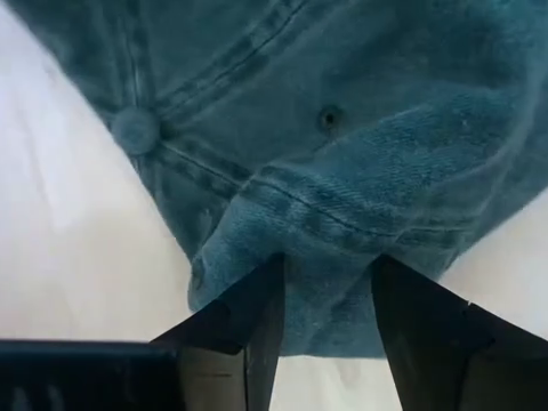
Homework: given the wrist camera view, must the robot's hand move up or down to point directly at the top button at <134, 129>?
up
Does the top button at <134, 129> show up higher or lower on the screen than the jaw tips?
higher
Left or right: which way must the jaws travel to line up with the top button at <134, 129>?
left
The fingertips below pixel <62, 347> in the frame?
no
